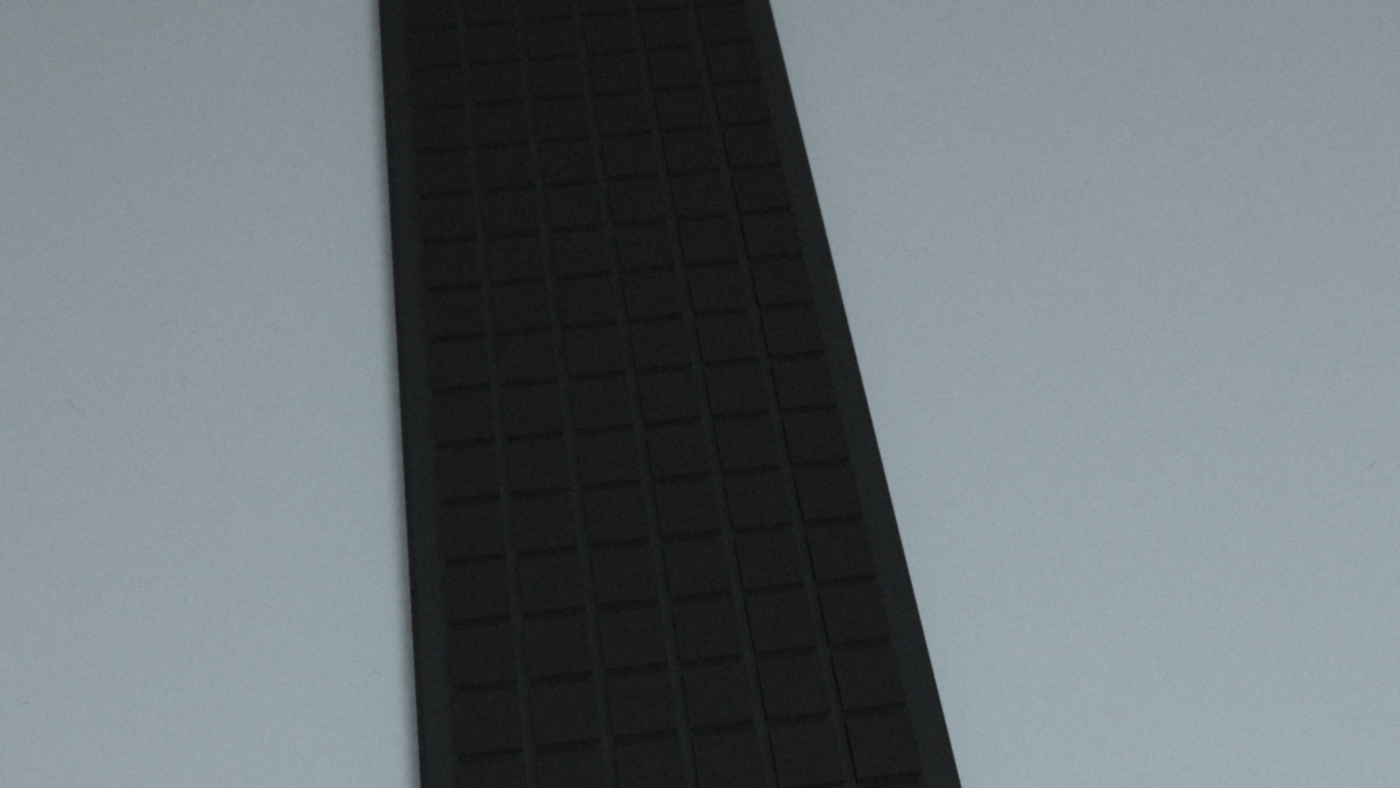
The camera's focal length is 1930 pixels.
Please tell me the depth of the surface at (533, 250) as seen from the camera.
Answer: about 569 mm
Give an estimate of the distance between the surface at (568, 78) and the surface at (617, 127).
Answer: about 27 mm
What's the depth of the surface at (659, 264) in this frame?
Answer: about 566 mm
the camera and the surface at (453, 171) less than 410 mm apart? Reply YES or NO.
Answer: NO
